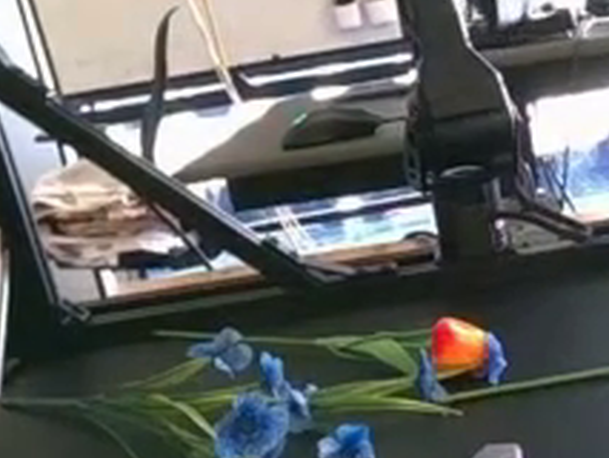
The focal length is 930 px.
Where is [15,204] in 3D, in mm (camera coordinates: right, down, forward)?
(-214, -16, 775)

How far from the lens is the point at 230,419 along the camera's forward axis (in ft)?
1.439

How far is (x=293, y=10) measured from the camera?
3.503 m

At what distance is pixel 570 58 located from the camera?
1043 mm

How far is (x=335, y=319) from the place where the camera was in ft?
2.446

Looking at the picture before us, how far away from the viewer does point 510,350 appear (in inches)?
23.67

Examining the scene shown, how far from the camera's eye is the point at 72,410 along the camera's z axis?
2.194 ft

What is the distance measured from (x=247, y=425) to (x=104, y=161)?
383 mm

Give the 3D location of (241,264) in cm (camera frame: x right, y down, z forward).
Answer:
(-5.1, 3.3, 85.2)

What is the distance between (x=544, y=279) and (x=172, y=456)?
1.097 feet

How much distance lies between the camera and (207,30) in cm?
360.2

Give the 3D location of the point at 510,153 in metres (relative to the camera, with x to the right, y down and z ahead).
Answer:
(0.159, -0.059, 0.710)

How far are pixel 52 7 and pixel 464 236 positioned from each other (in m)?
3.235

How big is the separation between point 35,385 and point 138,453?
7.65 inches

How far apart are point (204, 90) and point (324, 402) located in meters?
3.181

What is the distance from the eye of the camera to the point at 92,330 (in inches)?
31.88

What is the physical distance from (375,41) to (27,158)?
108.29 inches

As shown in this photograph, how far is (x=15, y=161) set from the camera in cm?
78.1
